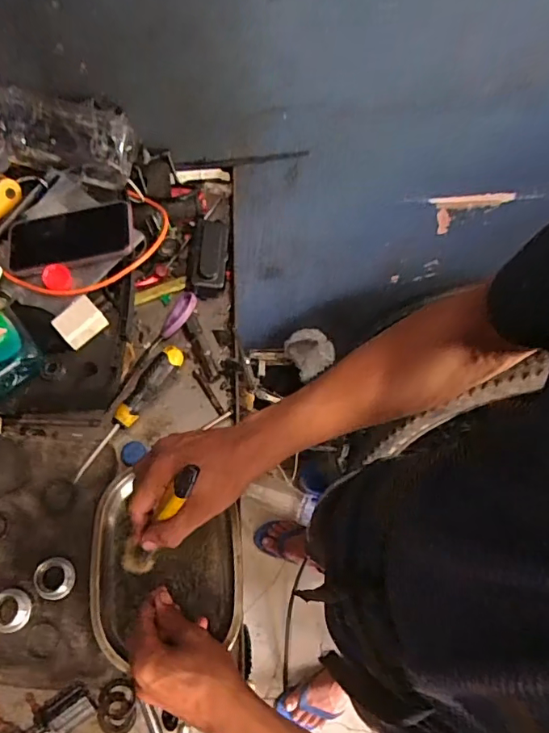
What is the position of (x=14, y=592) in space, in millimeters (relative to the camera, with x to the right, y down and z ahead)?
(-274, 238, 476)

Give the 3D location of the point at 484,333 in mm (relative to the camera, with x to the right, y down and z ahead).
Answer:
(167, -22, 436)

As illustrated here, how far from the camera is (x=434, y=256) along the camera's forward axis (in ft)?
3.258

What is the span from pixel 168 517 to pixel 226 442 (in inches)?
3.25

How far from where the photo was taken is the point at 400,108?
2.409 feet

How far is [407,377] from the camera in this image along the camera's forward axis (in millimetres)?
439

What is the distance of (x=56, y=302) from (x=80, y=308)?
0.048 m

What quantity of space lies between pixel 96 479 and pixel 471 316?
1.357 feet

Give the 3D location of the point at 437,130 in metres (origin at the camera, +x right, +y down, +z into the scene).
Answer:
(0.213, -0.309, 0.758)

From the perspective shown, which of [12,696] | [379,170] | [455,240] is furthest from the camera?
[455,240]

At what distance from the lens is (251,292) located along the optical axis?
3.399 feet

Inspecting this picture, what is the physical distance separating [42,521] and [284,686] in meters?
0.938

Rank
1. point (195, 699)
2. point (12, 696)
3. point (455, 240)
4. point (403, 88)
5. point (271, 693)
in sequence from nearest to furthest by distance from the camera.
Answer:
point (195, 699), point (12, 696), point (403, 88), point (455, 240), point (271, 693)

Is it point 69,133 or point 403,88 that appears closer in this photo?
point 69,133

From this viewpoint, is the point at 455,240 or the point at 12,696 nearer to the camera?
the point at 12,696

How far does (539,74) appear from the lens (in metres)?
0.712

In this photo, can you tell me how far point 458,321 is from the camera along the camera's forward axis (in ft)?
1.428

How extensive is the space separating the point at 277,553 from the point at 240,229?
842mm

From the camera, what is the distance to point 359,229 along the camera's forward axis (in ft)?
2.984

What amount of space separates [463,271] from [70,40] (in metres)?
0.751

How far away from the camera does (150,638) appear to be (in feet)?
1.320

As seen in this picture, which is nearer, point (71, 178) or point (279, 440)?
point (279, 440)

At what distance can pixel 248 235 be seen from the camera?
891 mm
